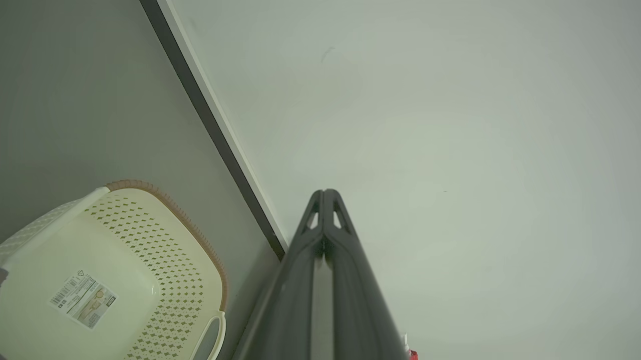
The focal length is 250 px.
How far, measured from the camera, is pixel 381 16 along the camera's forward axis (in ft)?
1.42

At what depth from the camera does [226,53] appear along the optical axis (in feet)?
1.68

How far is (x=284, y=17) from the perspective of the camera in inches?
17.81

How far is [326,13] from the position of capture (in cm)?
44.0

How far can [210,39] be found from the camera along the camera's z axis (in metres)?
0.50

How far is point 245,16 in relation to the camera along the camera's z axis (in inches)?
18.04

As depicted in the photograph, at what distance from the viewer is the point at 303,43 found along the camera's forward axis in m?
0.48
